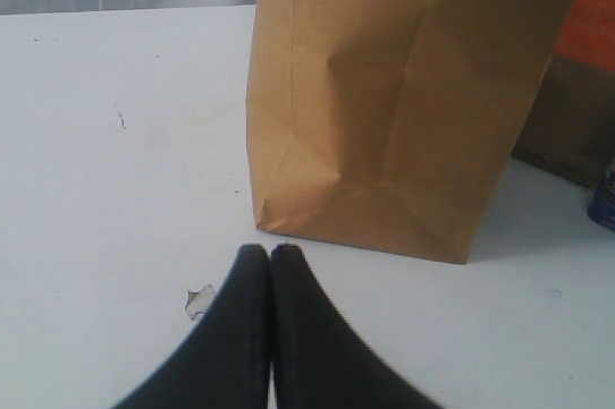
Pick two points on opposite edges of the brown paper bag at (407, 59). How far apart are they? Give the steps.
Physical span ≈ 16.3 cm
Edges: (254, 40), (540, 77)
Span in pixels = √((540 - 254)² + (77 - 40)²) = 288 px
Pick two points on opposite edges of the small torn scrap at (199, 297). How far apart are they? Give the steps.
Physical span ≈ 2.1 cm
Edges: (186, 311), (211, 286)
Span in pixels = √((211 - 186)² + (311 - 286)²) = 35 px
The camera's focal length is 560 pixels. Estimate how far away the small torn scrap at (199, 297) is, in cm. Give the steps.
Distance = focal length × physical span / span in pixels = 560 × 2.1 / 35 = 33.6 cm
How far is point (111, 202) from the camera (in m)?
0.398
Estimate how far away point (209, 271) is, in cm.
35.1
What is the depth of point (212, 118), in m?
0.510
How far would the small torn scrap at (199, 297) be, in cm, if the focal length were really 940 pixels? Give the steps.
Distance = focal length × physical span / span in pixels = 940 × 2.1 / 35 = 56.4 cm
